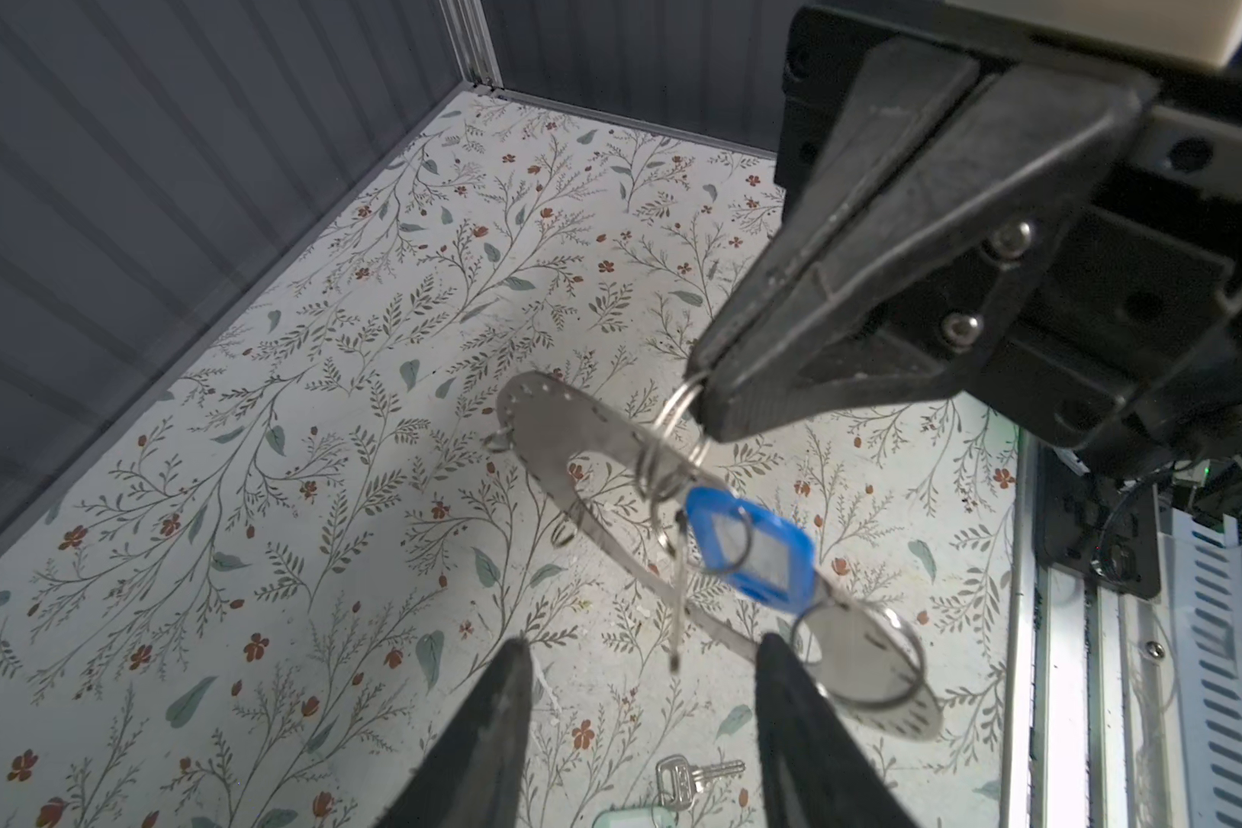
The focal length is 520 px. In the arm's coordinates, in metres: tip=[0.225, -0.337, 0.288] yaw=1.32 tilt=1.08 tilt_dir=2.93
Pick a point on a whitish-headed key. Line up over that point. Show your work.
Whitish-headed key: pixel (681, 781)
Going straight down, the gripper lands at: (671, 731)
Offset right in the image ≈ 0.005 m
Offset up in the image ≈ -0.023 m
Image right, in the arm's axes = (cos(yaw), sin(yaw)) = (cos(1.32), sin(1.32)) = (0.248, 0.969)
Image up, in the arm's axes = (-sin(yaw), cos(yaw)) = (-0.969, 0.248)
Move = offset right · image right + offset up · image up = 0.005 · (0.248, 0.969) + (-0.023) · (-0.969, 0.248) = (0.024, -0.001) m
Target = tip + move = (0.225, -0.337) + (0.024, -0.001) = (0.249, -0.338) m
Length of the move = √(0.024² + (-0.001)²) = 0.024 m
Lined up already (within 0.02 m)? 0.024 ≥ 0.02, so no
